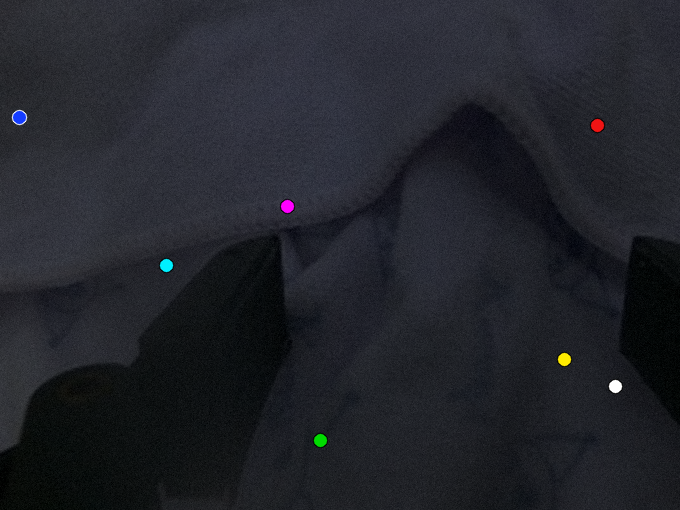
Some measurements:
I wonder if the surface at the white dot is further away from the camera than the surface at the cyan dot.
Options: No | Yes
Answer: No
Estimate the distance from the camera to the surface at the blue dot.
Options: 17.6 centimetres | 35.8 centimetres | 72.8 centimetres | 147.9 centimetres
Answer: 17.6 centimetres
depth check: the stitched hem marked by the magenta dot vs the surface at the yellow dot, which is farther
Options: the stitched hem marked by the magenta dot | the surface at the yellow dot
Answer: the stitched hem marked by the magenta dot
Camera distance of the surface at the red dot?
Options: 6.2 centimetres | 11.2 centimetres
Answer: 11.2 centimetres
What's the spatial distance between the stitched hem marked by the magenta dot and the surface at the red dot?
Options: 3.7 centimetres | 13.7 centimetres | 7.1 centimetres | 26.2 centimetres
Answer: 7.1 centimetres
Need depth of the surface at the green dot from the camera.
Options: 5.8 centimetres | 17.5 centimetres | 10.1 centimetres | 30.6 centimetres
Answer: 10.1 centimetres
